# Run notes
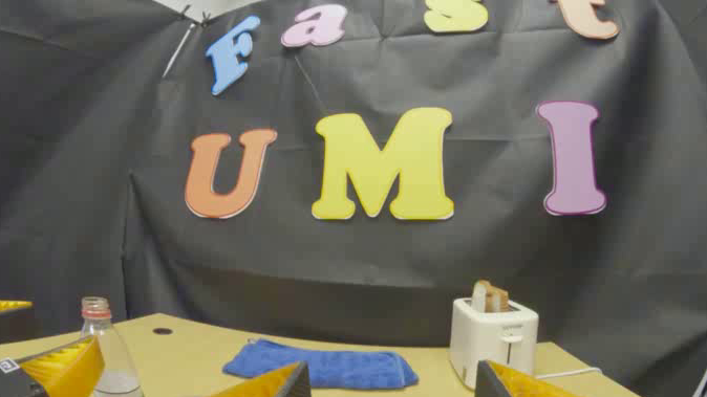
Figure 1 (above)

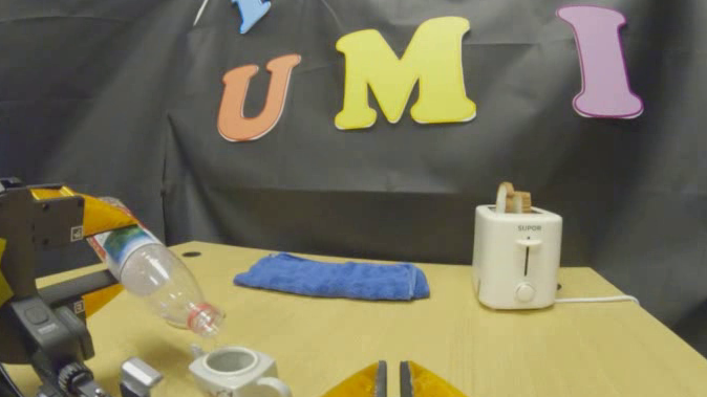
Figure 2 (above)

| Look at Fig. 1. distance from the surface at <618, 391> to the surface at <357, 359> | 512 mm. |
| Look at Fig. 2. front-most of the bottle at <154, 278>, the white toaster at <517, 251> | The bottle. |
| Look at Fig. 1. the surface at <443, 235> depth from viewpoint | 710 mm. |
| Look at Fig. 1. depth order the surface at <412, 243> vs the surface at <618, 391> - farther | The surface at <412, 243>. |
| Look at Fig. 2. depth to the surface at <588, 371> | 239 mm. |
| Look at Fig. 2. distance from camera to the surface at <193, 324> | 223 mm. |
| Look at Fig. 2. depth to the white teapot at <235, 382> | 199 mm. |
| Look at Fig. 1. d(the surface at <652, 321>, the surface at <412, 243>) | 637 mm. |
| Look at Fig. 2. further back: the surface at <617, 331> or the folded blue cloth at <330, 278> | The folded blue cloth at <330, 278>. |
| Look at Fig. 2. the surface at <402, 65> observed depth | 730 mm. |
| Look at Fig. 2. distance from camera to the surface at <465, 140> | 658 mm. |
